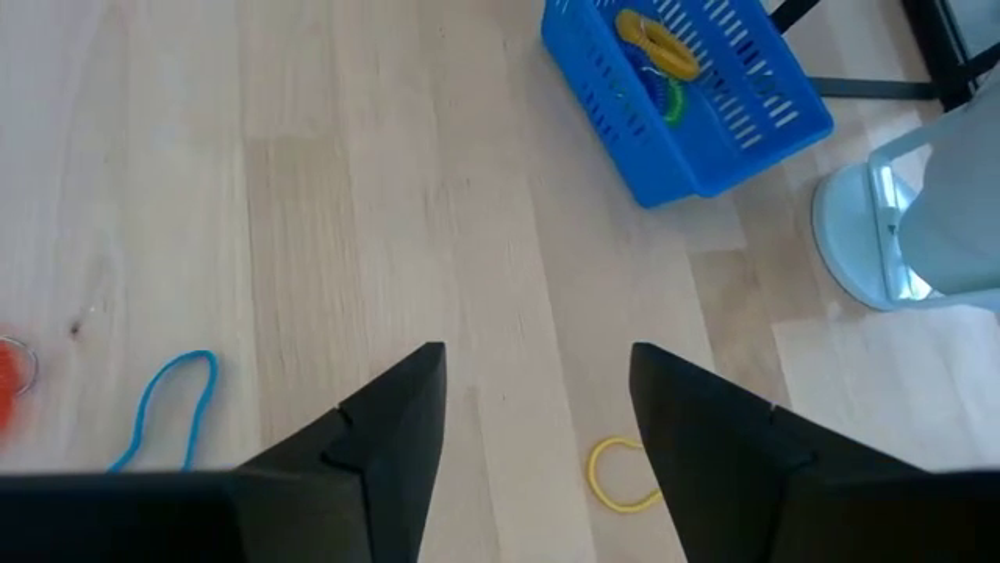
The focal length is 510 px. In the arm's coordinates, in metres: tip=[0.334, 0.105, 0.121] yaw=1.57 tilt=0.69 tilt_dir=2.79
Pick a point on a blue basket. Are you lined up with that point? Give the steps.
Blue basket: at (755, 118)
Going straight down, the gripper lands at: (441, 396)
Error right in the image ≈ 0.186 m
Error up in the image ≈ 0.168 m
Image right, in the arm's axes = (cos(yaw), sin(yaw)) = (cos(1.57), sin(1.57)) = (0.001, 1.000)
Image up, in the arm's axes = (-sin(yaw), cos(yaw)) = (-1.000, 0.001)
Move = error right * image right + error up * image up = 0.186 * (0.001, 1.000) + 0.168 * (-1.000, 0.001) = (-0.168, 0.186) m
Target = tip + move = (0.334, 0.105) + (-0.168, 0.186) = (0.166, 0.291) m
Distance to move = sqrt((-0.168)^2 + 0.186^2) = 0.251 m
Lined up (within 0.02 m)? 0.251 >= 0.02, so no
